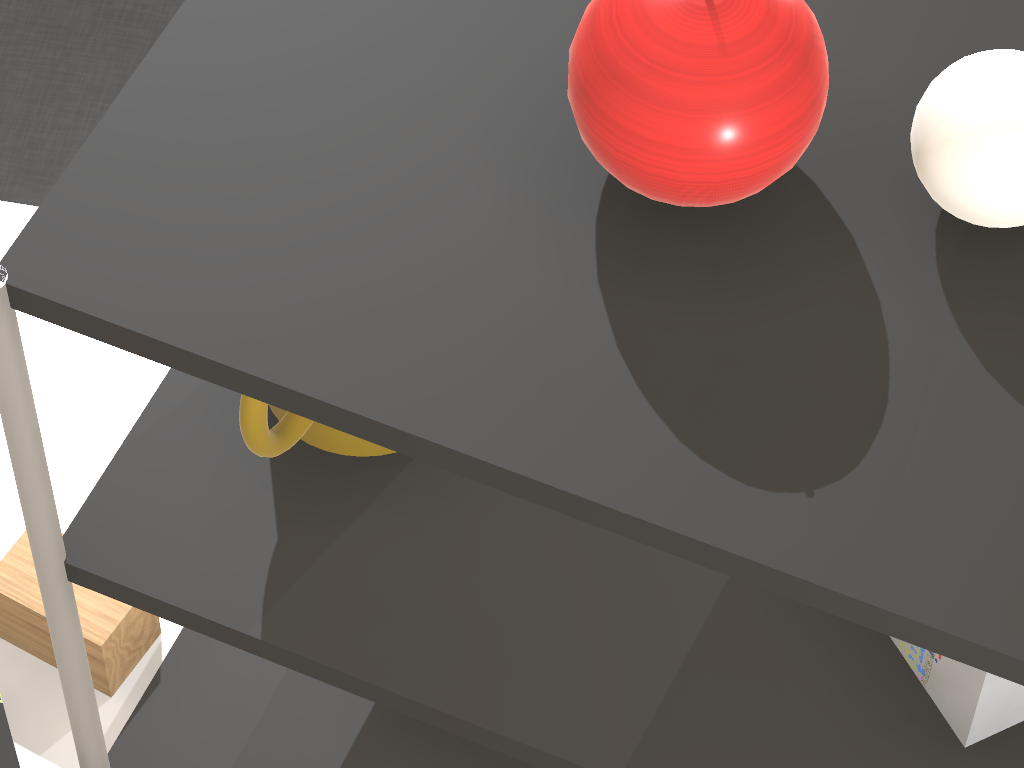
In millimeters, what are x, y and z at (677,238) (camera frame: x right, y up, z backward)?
(53, 47, -913)

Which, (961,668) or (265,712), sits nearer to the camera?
(961,668)

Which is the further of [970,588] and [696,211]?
[696,211]

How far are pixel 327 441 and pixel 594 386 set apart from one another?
0.662 ft

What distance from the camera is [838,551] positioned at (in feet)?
2.763

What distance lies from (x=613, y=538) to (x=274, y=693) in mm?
213

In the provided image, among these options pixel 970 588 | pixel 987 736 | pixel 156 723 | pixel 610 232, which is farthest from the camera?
pixel 156 723

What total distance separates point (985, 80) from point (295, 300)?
0.743ft

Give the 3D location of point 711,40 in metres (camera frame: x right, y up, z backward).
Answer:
(0.061, 0.105, -0.863)

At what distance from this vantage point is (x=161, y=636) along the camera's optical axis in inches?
47.84

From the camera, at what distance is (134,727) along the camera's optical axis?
3.853ft

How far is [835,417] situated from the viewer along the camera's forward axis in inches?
34.30

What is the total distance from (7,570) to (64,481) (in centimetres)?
8.6

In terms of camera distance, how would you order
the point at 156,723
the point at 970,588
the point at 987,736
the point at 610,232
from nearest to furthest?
the point at 970,588 → the point at 610,232 → the point at 987,736 → the point at 156,723

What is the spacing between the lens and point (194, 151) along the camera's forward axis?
932 millimetres

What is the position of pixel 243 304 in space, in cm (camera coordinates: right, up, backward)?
(-8.5, 2.5, -89.4)

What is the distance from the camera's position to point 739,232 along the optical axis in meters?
0.914

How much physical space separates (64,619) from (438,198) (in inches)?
9.65

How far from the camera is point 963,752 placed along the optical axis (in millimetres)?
988

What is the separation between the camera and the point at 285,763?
3.823 feet

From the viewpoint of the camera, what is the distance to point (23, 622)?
3.898ft

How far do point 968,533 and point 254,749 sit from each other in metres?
0.417
